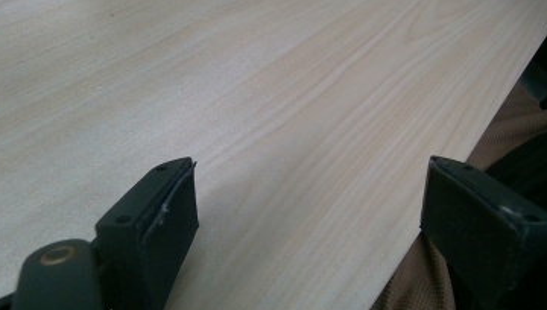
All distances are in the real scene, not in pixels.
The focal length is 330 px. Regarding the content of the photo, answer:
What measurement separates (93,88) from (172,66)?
34 mm

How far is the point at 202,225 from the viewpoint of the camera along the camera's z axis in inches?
4.98

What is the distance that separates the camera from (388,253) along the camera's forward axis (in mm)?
146

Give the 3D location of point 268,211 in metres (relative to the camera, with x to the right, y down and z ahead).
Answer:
(-0.002, 0.024, 0.136)

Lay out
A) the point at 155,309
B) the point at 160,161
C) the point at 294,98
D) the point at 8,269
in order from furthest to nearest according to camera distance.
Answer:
1. the point at 294,98
2. the point at 160,161
3. the point at 8,269
4. the point at 155,309

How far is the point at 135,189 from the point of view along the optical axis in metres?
0.079

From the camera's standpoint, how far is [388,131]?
17.2 centimetres

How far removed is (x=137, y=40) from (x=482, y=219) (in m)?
0.146

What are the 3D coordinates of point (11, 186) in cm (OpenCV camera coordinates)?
(-8.9, 1.1, 11.2)

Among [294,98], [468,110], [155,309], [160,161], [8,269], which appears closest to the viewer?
[155,309]

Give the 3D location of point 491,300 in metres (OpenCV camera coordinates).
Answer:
(0.048, 0.032, 0.071)

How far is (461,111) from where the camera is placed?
0.641 ft

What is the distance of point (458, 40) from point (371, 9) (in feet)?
0.222

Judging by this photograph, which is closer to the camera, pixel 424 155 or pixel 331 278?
pixel 331 278

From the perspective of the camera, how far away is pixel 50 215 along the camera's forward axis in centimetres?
11.2

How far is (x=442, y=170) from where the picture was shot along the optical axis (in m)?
0.087

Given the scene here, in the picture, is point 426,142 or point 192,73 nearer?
point 192,73

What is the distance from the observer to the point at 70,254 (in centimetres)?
6.2

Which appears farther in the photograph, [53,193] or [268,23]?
[268,23]

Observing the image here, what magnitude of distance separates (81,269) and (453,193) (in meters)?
0.084

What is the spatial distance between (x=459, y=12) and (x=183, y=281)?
0.827ft

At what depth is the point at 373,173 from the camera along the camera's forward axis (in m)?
0.159

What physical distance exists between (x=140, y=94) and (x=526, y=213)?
5.28 inches
